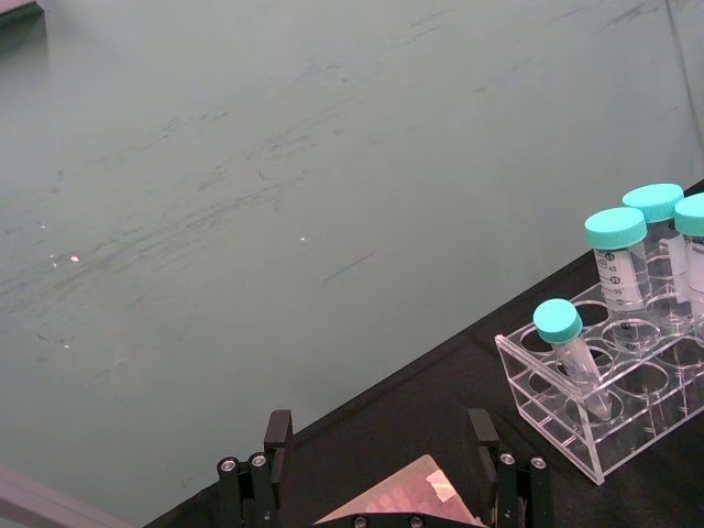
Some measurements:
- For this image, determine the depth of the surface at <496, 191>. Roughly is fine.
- Approx. 34 inches
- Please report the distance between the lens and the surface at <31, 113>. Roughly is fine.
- Approx. 23 inches
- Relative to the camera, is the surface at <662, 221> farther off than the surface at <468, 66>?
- No
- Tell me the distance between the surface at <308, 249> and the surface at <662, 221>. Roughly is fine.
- Approx. 22 inches
